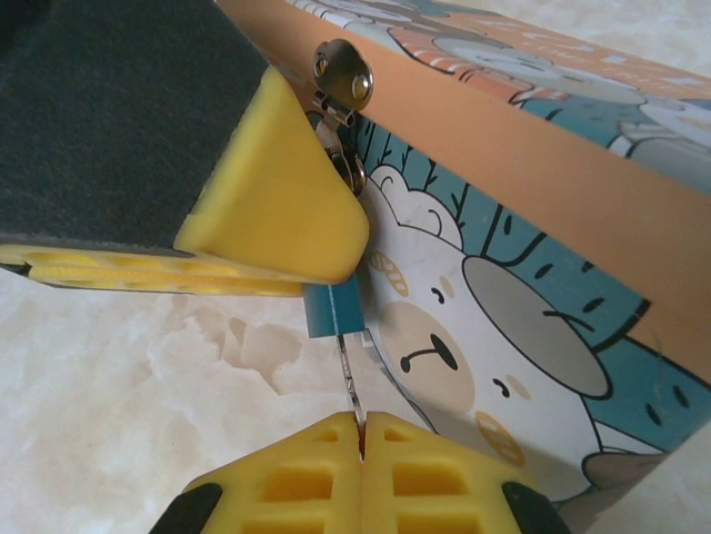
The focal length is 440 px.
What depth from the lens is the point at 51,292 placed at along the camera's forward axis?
235 millimetres

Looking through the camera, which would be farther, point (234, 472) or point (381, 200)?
point (381, 200)

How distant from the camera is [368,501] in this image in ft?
0.20

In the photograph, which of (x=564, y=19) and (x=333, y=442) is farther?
(x=564, y=19)

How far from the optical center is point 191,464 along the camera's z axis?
18.2cm

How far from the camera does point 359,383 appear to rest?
0.19 meters

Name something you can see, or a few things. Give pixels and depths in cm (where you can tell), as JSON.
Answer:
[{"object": "thin silvery key", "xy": [351, 379]}, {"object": "blue padlock", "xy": [333, 309], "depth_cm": 10.0}, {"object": "tin", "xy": [534, 333], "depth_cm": 7.2}]

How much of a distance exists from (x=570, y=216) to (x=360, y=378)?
14.3cm

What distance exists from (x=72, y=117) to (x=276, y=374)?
5.94 inches

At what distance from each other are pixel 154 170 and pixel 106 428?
175 mm

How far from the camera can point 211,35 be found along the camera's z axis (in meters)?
0.07

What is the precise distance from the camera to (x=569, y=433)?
0.237ft

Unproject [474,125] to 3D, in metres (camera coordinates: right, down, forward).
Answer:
(0.019, -0.023, 0.069)

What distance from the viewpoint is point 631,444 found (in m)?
0.06

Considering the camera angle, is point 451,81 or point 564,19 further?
point 564,19

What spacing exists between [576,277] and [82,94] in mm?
76

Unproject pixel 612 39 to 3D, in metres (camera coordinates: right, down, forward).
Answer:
(0.161, -0.146, 0.271)

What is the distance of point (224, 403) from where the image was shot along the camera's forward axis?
193 mm
